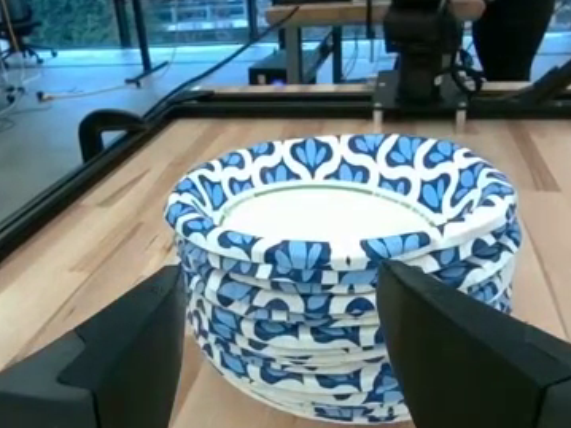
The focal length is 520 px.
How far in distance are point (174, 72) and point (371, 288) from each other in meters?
4.114

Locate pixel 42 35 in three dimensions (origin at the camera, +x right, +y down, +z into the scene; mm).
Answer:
(-2122, -1554, 4232)

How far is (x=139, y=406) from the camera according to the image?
0.072m

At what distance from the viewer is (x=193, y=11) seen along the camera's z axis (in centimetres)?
403.0

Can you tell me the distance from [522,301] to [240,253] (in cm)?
24.9

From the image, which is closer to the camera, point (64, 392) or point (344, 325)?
point (64, 392)

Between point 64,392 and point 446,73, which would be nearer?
point 64,392

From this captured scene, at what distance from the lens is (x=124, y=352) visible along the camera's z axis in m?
0.066

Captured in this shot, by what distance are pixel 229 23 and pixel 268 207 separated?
13.298 ft

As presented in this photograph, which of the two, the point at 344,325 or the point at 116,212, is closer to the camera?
the point at 344,325

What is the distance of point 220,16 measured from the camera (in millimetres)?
4041

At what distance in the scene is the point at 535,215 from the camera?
46.8 centimetres

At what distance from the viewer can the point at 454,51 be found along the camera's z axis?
697 millimetres

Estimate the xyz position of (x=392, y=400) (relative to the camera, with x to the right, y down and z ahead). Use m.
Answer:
(0.044, 0.078, 0.224)

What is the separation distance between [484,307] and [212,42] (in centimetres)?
434.4

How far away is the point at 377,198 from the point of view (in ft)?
1.103

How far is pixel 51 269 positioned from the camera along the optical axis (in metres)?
0.428

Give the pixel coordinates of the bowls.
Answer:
[344,249]
